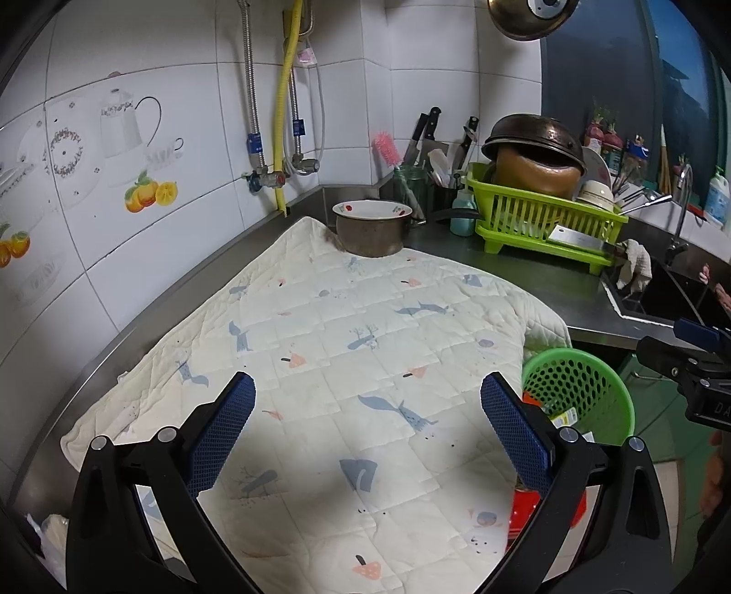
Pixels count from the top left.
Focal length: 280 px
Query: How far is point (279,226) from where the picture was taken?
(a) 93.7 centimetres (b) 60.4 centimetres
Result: b
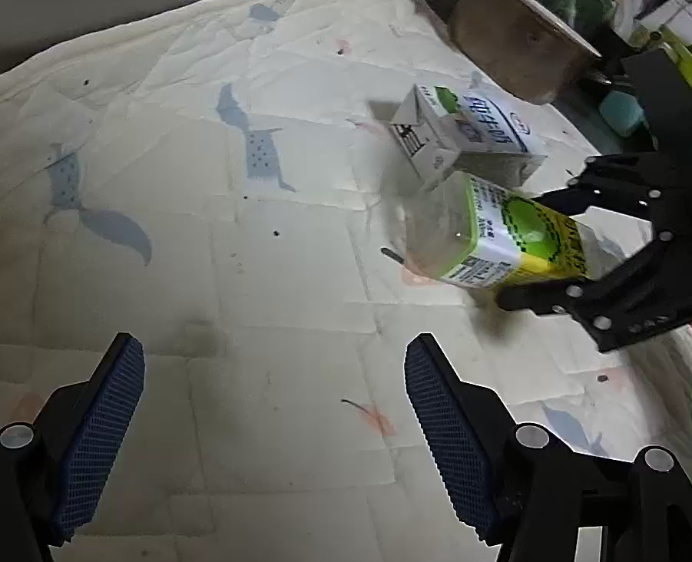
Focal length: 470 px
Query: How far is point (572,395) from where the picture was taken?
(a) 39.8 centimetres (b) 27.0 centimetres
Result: b
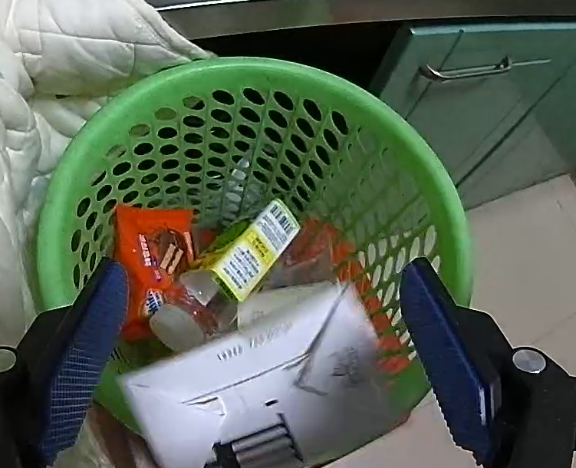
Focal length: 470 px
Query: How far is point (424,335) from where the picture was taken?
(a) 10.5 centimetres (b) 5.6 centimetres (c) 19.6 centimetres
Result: a
